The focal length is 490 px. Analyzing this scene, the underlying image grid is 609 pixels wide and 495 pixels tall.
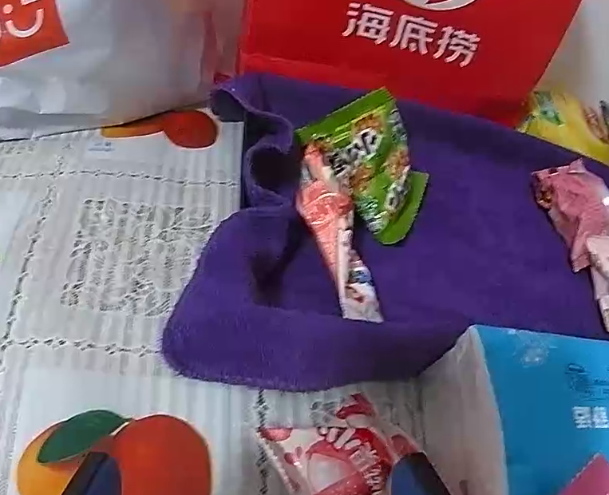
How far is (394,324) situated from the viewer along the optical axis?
208mm

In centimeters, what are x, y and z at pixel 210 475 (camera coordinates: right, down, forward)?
(-3.8, 9.2, 18.1)

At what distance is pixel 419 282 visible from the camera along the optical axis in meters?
0.274

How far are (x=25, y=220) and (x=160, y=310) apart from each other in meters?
0.104

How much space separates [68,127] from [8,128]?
4.4 cm

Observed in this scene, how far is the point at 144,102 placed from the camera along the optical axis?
1.045ft

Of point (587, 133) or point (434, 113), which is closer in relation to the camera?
point (434, 113)

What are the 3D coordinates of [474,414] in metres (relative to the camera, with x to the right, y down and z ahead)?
(0.068, 0.063, 0.177)

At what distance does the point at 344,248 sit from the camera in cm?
24.4

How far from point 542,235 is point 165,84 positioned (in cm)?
28.7

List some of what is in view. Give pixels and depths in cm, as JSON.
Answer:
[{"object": "strawberry snack packet", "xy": [336, 483], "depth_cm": 16.7}]

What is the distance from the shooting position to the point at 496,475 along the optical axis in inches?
6.04

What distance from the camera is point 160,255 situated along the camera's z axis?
0.832ft

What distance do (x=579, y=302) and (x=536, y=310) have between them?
45 millimetres

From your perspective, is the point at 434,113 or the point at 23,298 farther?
the point at 434,113

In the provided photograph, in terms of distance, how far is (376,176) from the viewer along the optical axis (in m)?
0.282

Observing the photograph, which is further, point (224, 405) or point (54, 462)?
point (224, 405)

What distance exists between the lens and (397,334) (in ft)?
0.679
